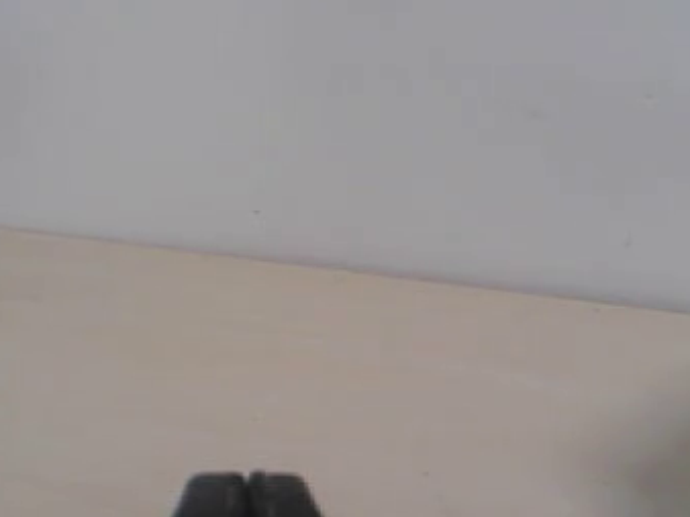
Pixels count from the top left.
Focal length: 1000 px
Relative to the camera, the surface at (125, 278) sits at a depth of 644 millimetres.
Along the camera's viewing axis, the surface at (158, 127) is 648 millimetres out.
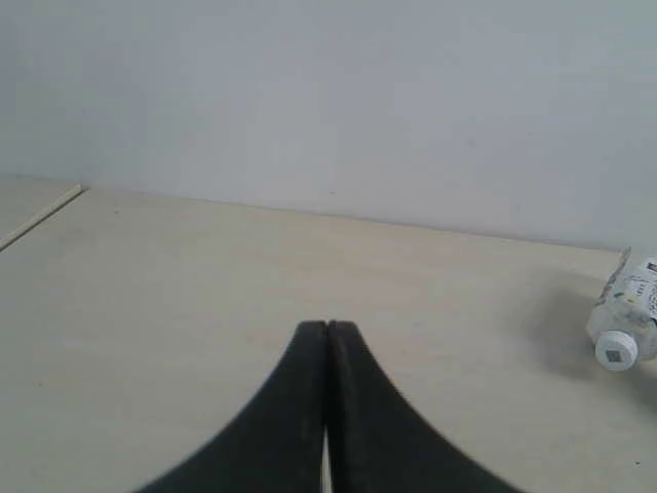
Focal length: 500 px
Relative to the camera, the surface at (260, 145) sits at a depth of 656 millimetres.
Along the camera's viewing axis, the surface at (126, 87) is 639 millimetres out.
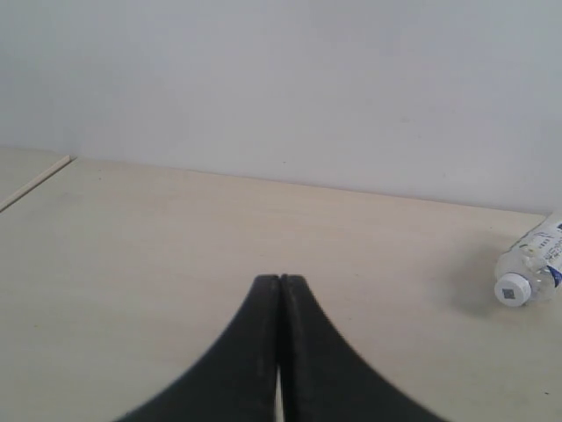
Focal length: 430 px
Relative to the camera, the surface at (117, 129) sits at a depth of 685 millimetres.
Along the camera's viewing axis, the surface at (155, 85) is 638 millimetres out.
